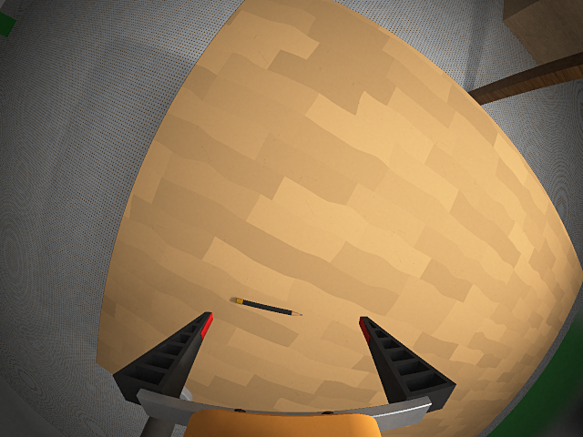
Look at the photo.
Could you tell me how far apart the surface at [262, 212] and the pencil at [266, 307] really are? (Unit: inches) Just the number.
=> 5.9
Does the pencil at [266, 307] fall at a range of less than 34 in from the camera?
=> Yes
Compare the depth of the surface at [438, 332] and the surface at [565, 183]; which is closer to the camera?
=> surface at [438, 332]
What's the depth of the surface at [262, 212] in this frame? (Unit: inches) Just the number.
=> 13.9
